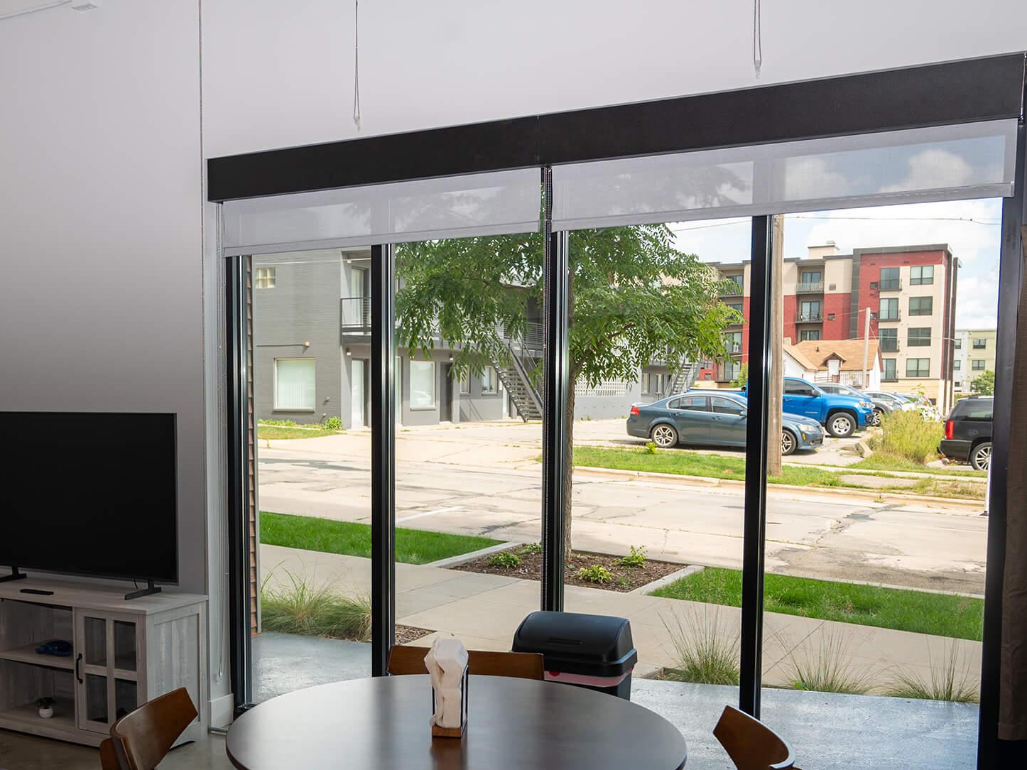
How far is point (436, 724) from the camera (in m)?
2.673
